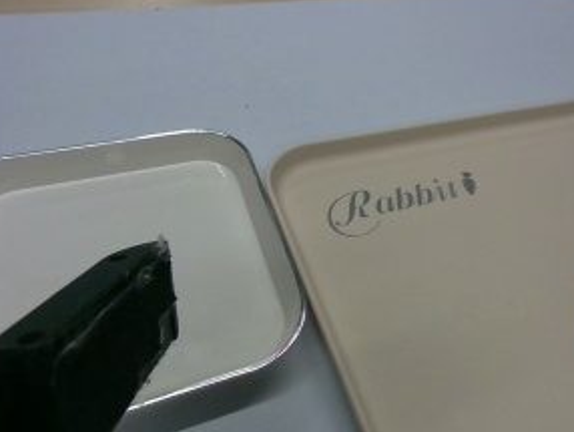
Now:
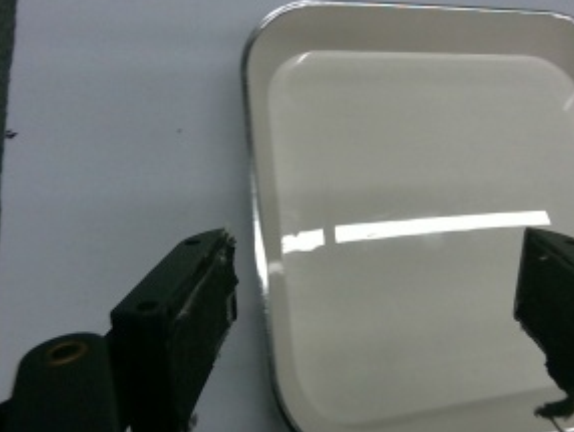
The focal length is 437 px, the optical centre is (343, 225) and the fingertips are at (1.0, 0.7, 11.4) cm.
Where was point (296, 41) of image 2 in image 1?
out of view
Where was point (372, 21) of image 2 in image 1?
[53, 162]
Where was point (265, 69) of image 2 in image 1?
out of view
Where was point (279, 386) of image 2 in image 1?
out of view
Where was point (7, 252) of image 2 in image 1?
out of view
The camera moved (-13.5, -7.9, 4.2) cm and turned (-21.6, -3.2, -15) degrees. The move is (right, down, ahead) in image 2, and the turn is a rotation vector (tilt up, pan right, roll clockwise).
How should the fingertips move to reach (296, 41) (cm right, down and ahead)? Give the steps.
Same point in image 1: out of view, so can't triangulate
Depth: about 16.6 cm
Right of the camera = (x - centre x) * depth / focal length = (296 - 343) * 16.6 / 437 = -1.8 cm
Down from the camera = (y - centre y) * depth / focal length = (41 - 225) * 16.6 / 437 = -7.0 cm
From the fingertips = (right, down, depth) - fingertips = (-1.8, -7.0, 16.6) - (1.0, 0.7, 11.4) = (-2.8, -7.7, 5.2) cm
Would the fingertips close on that exact spot? no
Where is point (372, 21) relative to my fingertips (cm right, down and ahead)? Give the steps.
Same point in image 1: (53, 162)
Lens distortion: small
Corrected for the turn = (53, 162) rotated by (21.6, 3.2, 15) degrees = (93, -103)
Shift in x = 93 - 372 = -279 px
Pixels from centre = 93 - 343 = -250 px
Depth = (focal length * move right - pixels from centre * move ahead) / shift = (437 * (-13.5) - (-250) * 4.2) / (-279) = (-5899.5 - (-1050)) / (-279) = -4849.5 / (-279) = 17.4 cm
Right of the camera = (x - centre x) * depth / focal length = (372 - 343) * 17.4 / 437 = 1.2 cm
Down from the camera = (y - centre y) * depth / focal length = (21 - 225) * 17.4 / 437 = -8.1 cm
From the fingertips = (right, down, depth) - fingertips = (1.2, -8.1, 17.4) - (1.0, 0.7, 11.4) = (0.2, -8.8, 6.0) cm
Would the fingertips close on that exact spot? no
